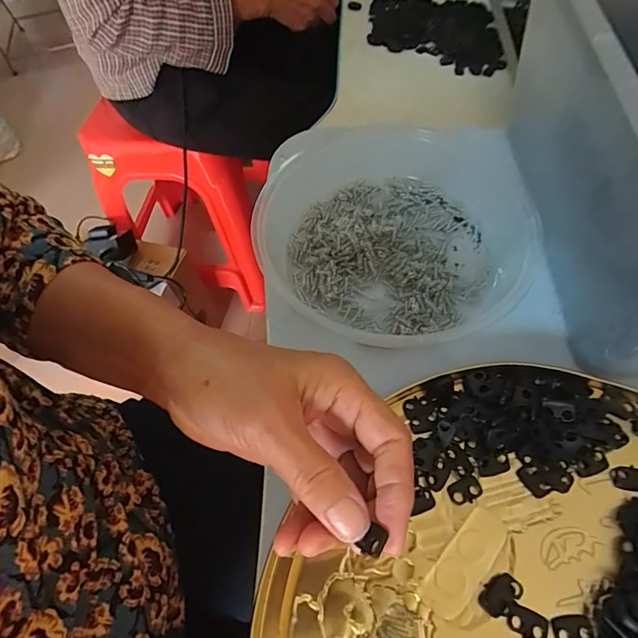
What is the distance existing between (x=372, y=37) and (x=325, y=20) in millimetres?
111

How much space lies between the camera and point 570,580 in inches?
8.77

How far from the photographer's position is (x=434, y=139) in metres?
0.356

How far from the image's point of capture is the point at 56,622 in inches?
8.53

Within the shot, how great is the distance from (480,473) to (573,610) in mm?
74

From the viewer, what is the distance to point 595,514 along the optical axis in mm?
237

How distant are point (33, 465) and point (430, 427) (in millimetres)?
216

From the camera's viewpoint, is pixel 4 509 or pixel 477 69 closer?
pixel 4 509

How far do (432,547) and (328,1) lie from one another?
2.445 feet

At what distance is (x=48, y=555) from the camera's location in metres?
0.224

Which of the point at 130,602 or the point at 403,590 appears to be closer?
the point at 403,590

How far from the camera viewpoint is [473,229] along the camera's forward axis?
0.338 metres

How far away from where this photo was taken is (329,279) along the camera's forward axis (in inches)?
12.22

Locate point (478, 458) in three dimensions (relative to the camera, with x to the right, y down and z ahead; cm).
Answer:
(9.4, 8.3, 25.4)

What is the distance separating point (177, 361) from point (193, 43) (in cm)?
57.5

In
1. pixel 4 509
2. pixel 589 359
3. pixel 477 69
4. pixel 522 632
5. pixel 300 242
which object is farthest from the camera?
pixel 477 69

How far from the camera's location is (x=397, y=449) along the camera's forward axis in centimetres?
19.4

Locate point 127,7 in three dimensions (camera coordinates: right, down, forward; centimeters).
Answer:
(-24.4, -39.5, 54.6)

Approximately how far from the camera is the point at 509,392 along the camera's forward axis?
26.1cm

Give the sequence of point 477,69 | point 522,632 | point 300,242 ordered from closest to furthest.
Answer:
point 522,632 → point 300,242 → point 477,69

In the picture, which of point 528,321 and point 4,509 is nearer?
point 4,509

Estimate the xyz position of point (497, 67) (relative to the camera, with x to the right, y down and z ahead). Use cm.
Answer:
(23.2, -32.7, 55.9)
